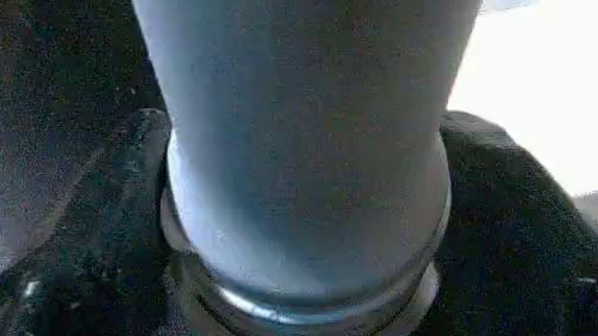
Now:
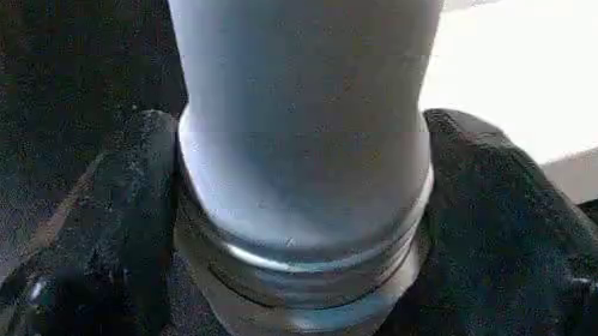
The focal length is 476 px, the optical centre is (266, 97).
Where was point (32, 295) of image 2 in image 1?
on the gripper
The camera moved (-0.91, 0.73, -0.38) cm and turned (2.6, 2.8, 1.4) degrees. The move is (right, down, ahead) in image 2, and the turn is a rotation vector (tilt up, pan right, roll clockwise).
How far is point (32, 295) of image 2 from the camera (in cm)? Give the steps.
Same point in image 1: it moves with the camera, so can't triangulate
Estimated depth ~ 5.4 cm
